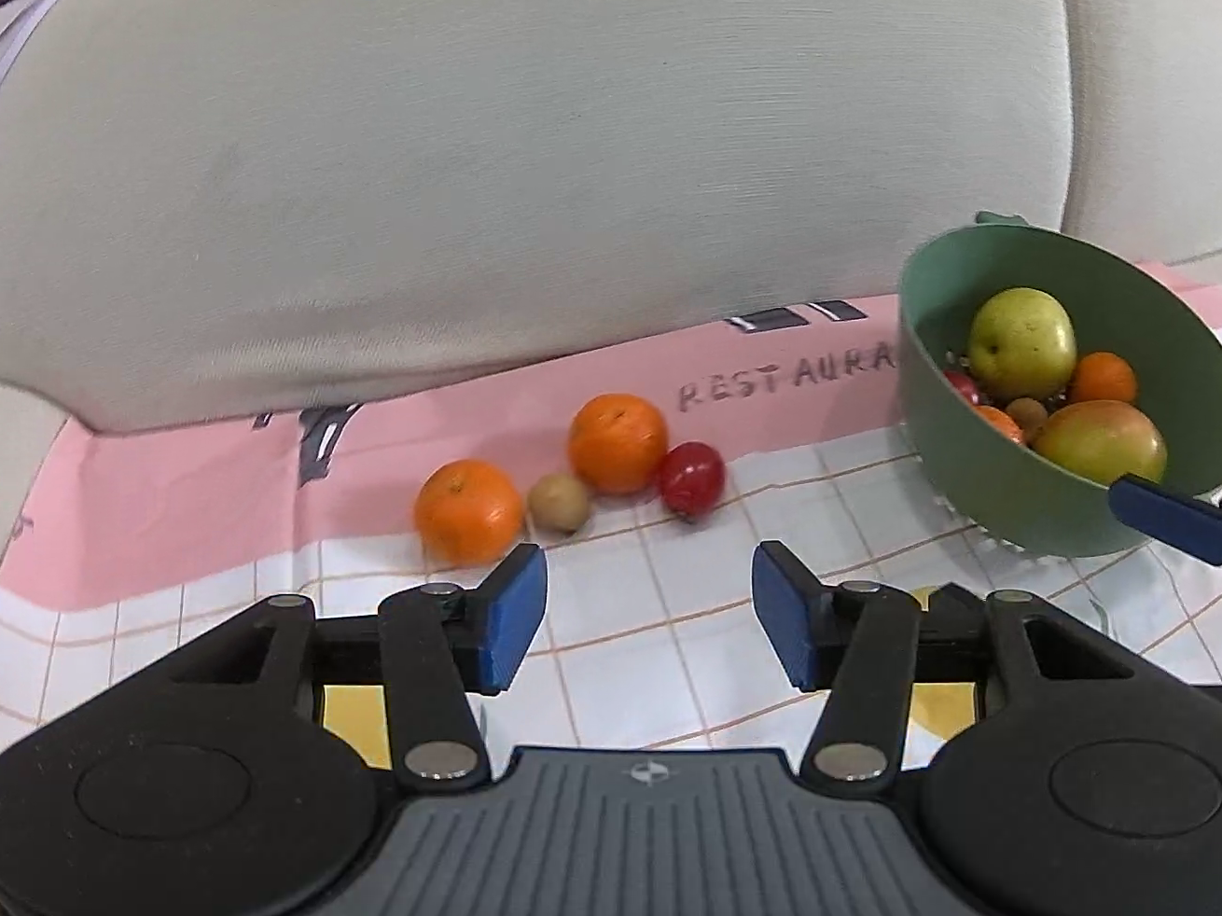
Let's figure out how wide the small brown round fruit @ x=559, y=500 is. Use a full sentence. The estimated width of the small brown round fruit @ x=559, y=500 is 1.1 in.
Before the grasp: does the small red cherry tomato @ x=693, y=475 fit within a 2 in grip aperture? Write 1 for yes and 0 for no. 1
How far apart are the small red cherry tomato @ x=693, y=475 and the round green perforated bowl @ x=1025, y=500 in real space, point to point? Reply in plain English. Straight-line distance, the small red cherry tomato @ x=693, y=475 to the round green perforated bowl @ x=1025, y=500: 5.7 in.
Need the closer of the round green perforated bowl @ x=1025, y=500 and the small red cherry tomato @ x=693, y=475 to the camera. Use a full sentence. Of the round green perforated bowl @ x=1025, y=500 and the small red cherry tomato @ x=693, y=475, the camera is closer to the round green perforated bowl.
